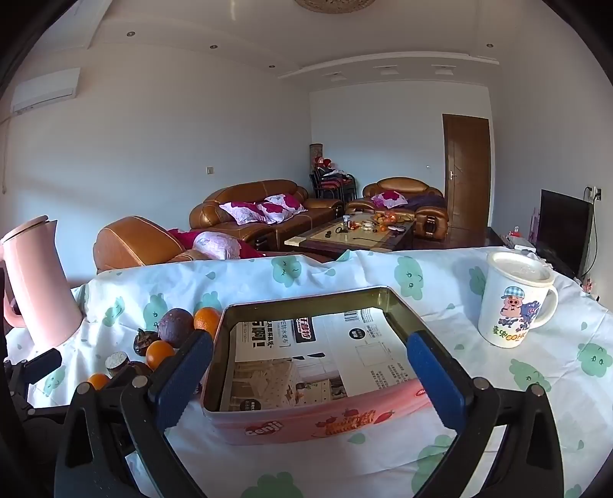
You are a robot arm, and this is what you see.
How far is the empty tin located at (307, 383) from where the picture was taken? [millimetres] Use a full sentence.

Seen from the camera, the empty tin located at (307, 383) lies at a depth of 204 mm.

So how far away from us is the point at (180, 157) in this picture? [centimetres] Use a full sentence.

Along the camera's viewing axis, the point at (180, 157) is 218.8 cm out.

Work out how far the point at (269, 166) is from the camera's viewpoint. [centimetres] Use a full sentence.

The point at (269, 166) sits 347.9 cm from the camera.

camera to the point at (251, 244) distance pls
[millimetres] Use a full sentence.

From the lens, the point at (251, 244) is about 2068 mm away.

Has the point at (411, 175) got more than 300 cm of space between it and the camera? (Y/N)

Y

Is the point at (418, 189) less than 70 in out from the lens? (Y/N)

N

